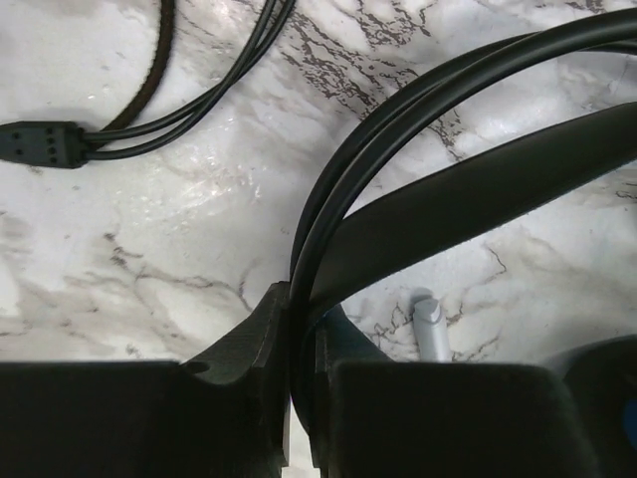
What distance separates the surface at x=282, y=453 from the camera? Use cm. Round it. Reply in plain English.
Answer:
Approximately 8 cm.
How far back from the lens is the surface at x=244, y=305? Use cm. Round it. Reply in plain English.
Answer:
Roughly 16 cm from the viewpoint.
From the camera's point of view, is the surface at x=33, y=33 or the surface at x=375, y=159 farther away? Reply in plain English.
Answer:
Looks like the surface at x=33, y=33.
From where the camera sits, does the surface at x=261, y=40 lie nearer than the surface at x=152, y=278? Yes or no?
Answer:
Yes
